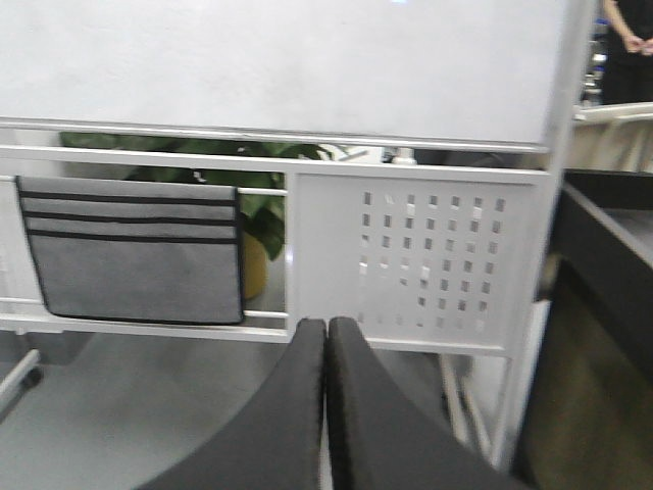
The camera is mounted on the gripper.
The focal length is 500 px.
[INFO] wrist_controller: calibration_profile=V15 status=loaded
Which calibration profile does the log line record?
The profile is V15.
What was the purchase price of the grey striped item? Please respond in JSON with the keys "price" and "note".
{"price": null, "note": "The price cannot be determined from the photo."}
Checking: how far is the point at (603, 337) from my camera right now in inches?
31.9 in
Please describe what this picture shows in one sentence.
The picture shows a white frame holding a grey striped item and a perforated panel, with green foliage behind it, a dark piece of furniture to the right, and a dark gripper in the foreground.
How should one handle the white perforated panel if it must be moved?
Support it evenly from both sides and avoid pulling on a single corner.
